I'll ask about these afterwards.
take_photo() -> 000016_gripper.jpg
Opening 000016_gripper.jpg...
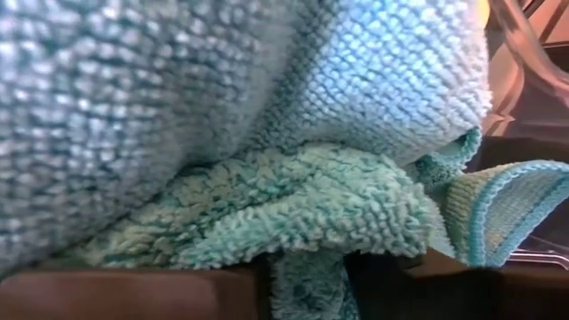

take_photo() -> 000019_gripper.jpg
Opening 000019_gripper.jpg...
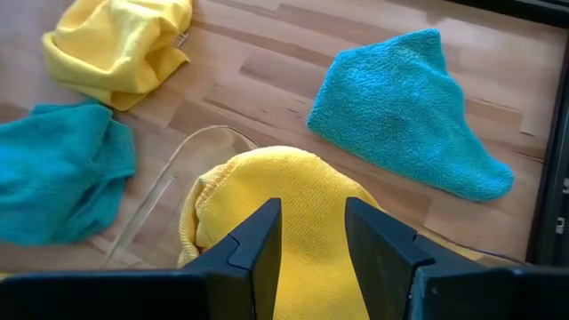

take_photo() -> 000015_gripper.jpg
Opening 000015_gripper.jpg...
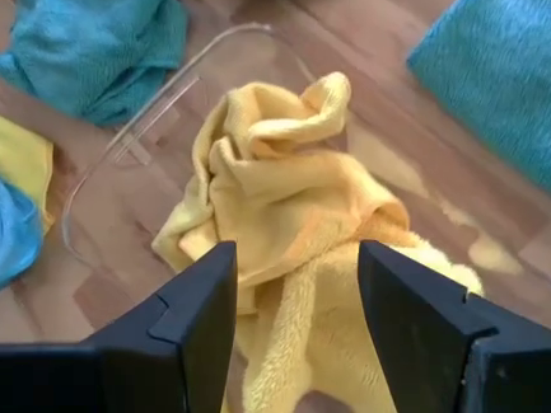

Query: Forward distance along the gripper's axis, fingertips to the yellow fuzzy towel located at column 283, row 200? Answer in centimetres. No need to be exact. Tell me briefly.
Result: 14 cm in the pointing direction.
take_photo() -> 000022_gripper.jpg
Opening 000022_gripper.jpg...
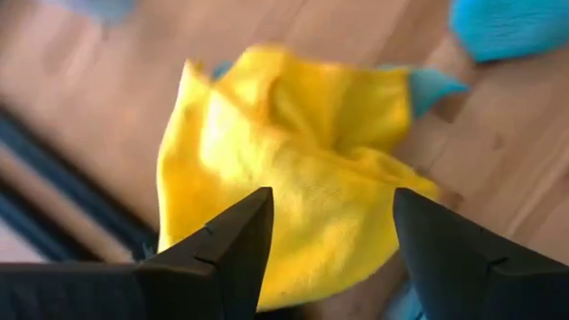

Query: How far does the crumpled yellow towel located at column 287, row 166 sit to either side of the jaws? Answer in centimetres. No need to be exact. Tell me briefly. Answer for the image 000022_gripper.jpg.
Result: 2 cm left, roughly.
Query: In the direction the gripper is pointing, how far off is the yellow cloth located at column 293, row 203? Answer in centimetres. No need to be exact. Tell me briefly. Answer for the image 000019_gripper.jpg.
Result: About 6 cm, forward only.
